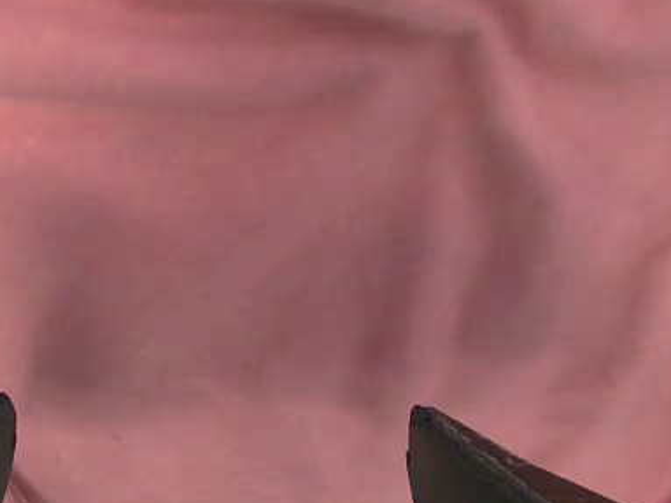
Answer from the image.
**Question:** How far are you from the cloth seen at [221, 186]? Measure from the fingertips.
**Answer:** Something like 0.050 metres.

